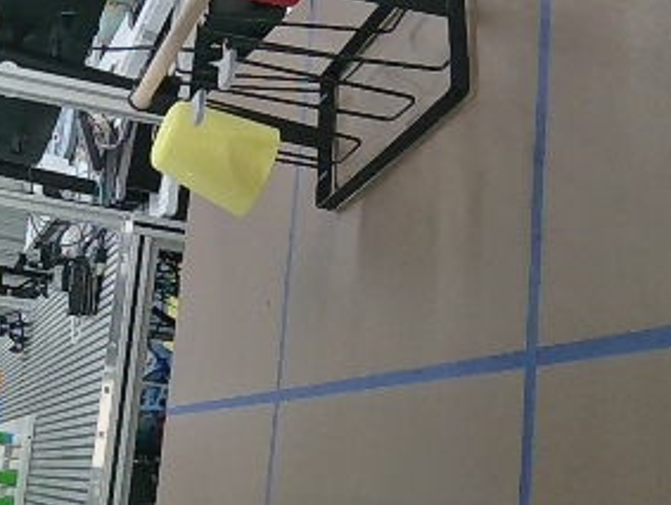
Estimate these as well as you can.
Q: closer to camera: the point at (297, 285) or the point at (190, 117)? Format: JSON
A: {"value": "point at (190, 117)"}
Q: distance from camera to the point at (252, 318) in centimeters? Format: JSON
A: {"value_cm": 108.7}
Q: Is the point at (261, 283) nearer the camera than the point at (271, 157), or is it the reverse? Format: JSON
A: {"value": "point at (271, 157)"}
Q: what depth is the point at (197, 295) at
(Unit: centimeters) Format: JSON
A: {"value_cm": 129.2}
Q: what depth is the point at (643, 88) at
(Unit: centimeters) Format: JSON
A: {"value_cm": 57.0}
